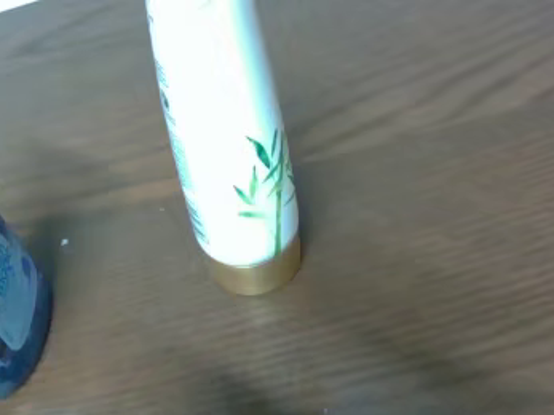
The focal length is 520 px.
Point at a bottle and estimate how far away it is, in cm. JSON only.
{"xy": [219, 102], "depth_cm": 17.2}
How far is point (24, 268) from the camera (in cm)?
25.4
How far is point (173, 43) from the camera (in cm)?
16.2
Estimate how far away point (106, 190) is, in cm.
32.4
